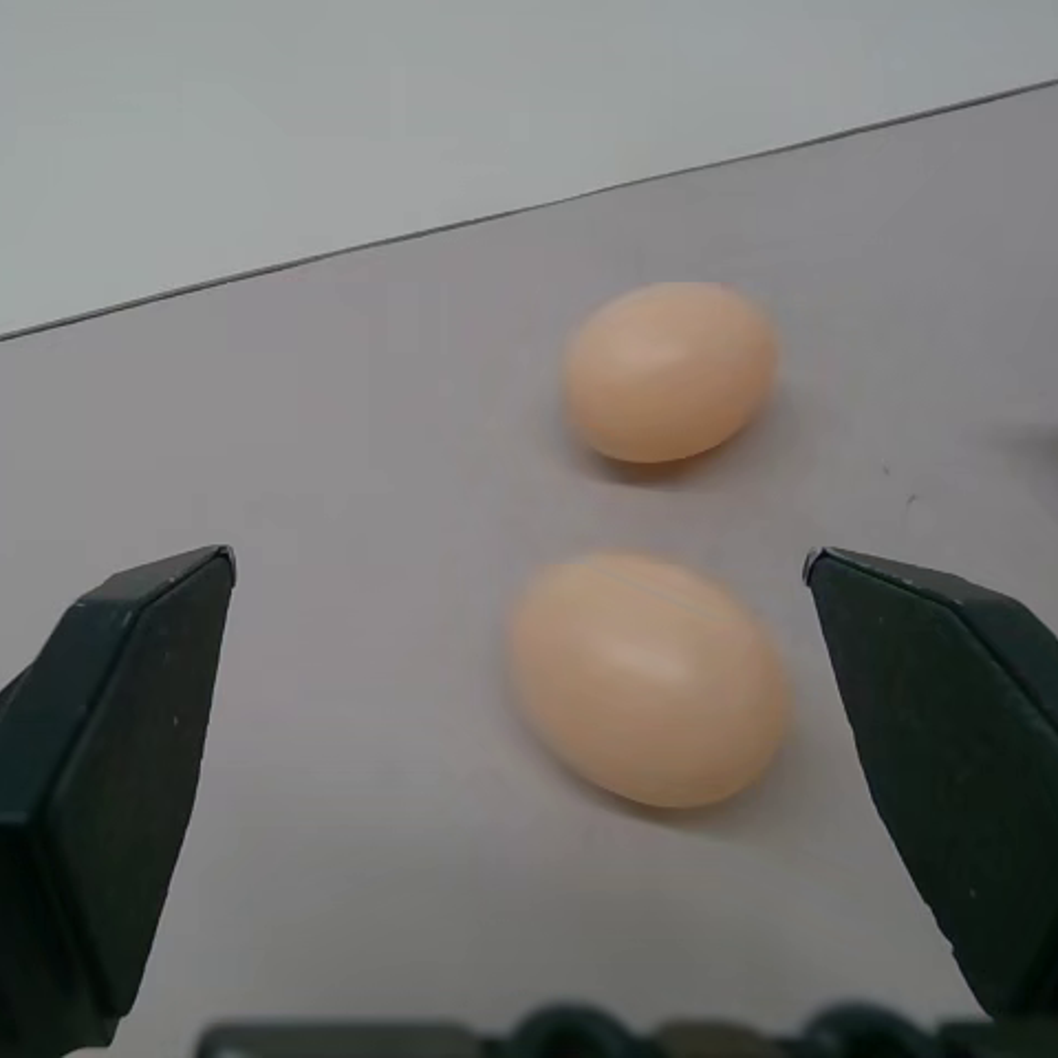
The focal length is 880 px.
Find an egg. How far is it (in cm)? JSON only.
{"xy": [646, 673], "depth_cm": 13.4}
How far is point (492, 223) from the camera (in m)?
0.27
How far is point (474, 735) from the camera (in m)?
0.16
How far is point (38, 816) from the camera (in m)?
0.06
